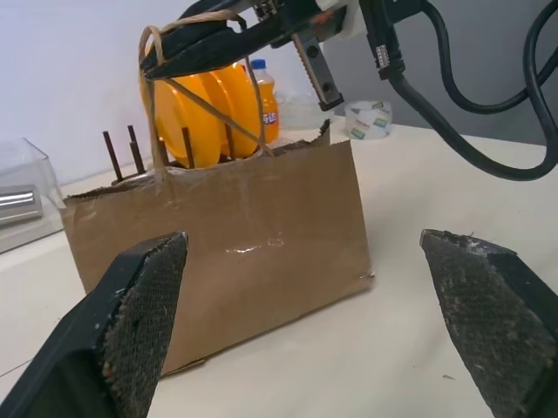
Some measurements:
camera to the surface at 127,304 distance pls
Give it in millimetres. 64
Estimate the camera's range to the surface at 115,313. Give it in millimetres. 61
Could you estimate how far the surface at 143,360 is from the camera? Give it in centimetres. 7.0
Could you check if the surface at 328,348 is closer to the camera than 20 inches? Yep.
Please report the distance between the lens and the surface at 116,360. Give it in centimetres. 6.0
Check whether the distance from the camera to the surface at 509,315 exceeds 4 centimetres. Yep.
